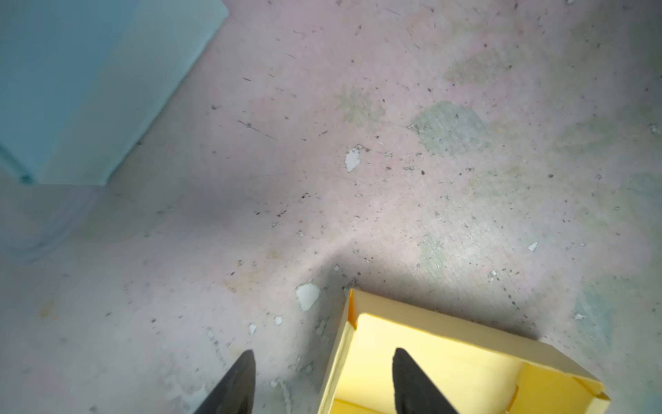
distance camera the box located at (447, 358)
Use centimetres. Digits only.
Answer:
18.2
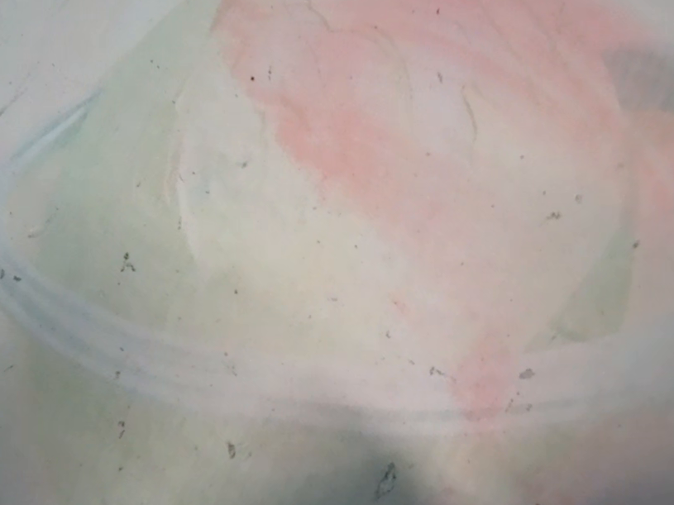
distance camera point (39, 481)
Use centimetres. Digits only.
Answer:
18.9
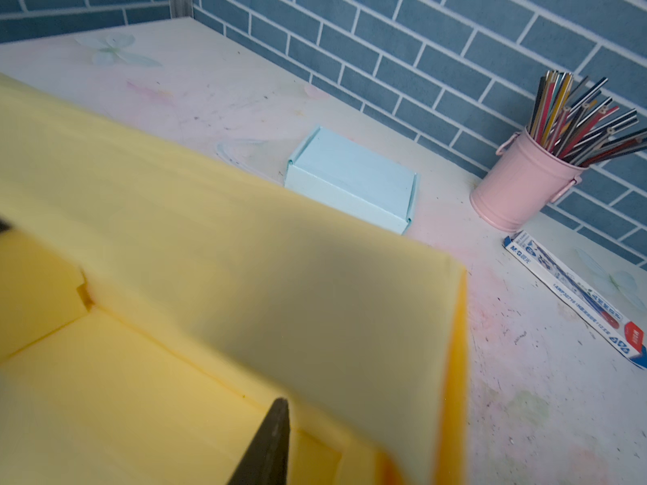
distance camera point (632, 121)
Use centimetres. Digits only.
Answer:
35.0
